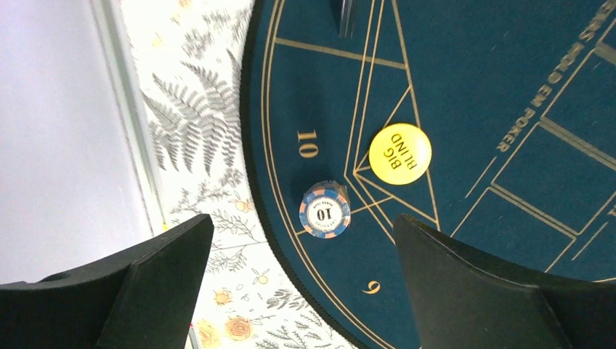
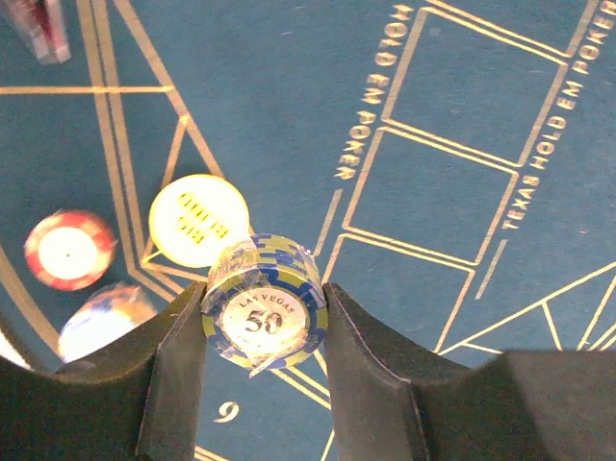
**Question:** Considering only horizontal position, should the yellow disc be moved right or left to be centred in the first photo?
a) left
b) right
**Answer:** a) left

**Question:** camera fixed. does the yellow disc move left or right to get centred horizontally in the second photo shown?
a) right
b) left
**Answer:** a) right

